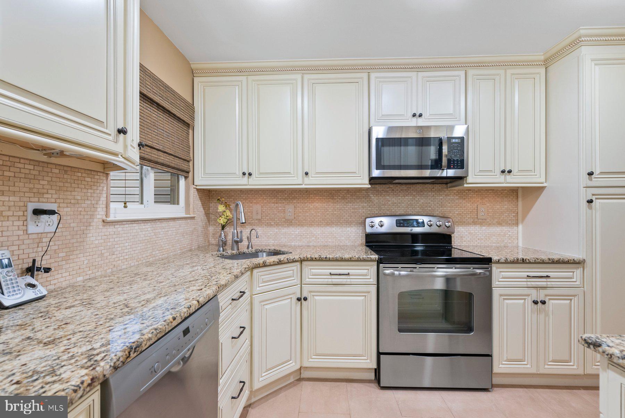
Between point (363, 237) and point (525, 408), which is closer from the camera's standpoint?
point (525, 408)

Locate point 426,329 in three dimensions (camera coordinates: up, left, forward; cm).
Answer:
(-80, -76, 188)

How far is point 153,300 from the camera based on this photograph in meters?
0.95

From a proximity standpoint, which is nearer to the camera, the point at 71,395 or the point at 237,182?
the point at 71,395

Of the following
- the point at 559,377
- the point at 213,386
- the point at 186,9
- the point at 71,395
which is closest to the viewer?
the point at 71,395

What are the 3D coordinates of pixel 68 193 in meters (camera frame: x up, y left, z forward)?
(0.07, 1.03, 1.19)

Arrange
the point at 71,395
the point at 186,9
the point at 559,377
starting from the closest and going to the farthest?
the point at 71,395 → the point at 186,9 → the point at 559,377

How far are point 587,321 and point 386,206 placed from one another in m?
1.52

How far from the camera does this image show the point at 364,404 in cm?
173

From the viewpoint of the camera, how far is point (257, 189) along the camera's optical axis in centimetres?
249

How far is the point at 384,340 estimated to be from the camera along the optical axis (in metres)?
1.89

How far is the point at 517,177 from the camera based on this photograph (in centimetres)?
213

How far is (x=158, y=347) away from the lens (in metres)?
0.75

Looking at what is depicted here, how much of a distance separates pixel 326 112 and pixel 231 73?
31.7 inches

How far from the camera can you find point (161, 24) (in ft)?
5.68

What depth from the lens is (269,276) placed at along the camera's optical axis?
5.79 feet

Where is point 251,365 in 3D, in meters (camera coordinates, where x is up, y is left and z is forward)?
(-0.94, 0.36, 1.69)

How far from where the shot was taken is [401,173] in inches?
83.0

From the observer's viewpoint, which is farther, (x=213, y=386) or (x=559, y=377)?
(x=559, y=377)

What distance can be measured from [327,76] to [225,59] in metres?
0.80

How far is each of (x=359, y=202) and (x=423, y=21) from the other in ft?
4.43

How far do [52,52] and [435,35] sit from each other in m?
2.02

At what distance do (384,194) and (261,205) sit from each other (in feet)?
3.60
